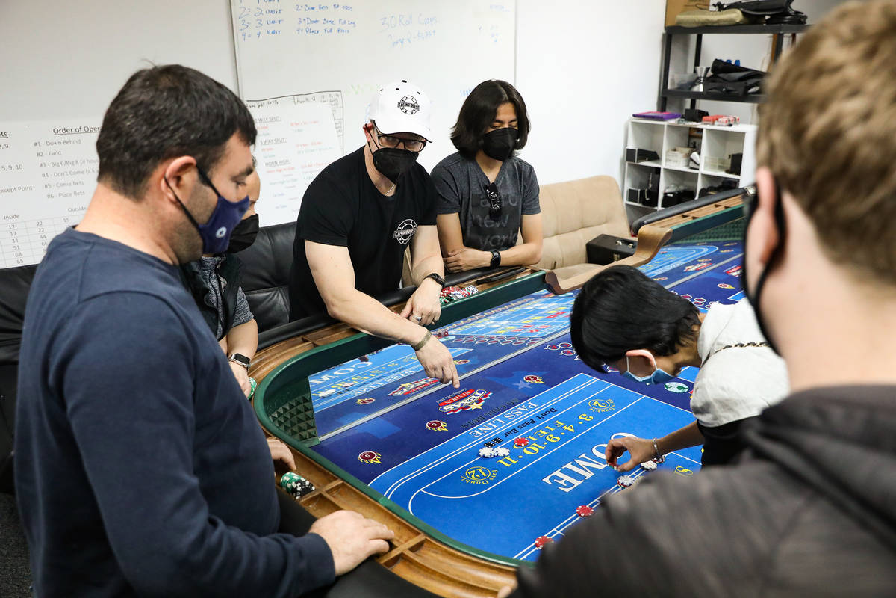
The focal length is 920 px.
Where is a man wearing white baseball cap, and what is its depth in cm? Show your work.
Location: (375, 232)
Edges: (372, 333), (384, 86)
Size in pixels = sqrt((384 - 372)^2 + (333 - 86)^2) = 247 px
Physical size ≈ 76.9 cm
Distance from the camera = focal length * physical size / size in pixels = 920 * 76.9 / 247 = 286.4 cm
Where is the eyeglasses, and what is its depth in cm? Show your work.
Location: (400, 142)
Edges: (376, 137), (425, 146)
Size in pixels = sqrt((425 - 376)^2 + (146 - 137)^2) = 50 px
Physical size ≈ 15.3 cm
Distance from the camera = focal length * physical size / size in pixels = 920 * 15.3 / 50 = 281.5 cm
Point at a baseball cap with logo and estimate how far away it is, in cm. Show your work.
Location: (402, 109)
Edges: (372, 97), (428, 121)
Size in pixels = sqrt((428 - 372)^2 + (121 - 97)^2) = 61 px
Physical size ≈ 18.8 cm
Distance from the camera = focal length * physical size / size in pixels = 920 * 18.8 / 61 = 283.5 cm
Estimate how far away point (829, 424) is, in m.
1.236
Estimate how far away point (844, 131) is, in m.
1.230
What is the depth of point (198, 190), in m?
1.673
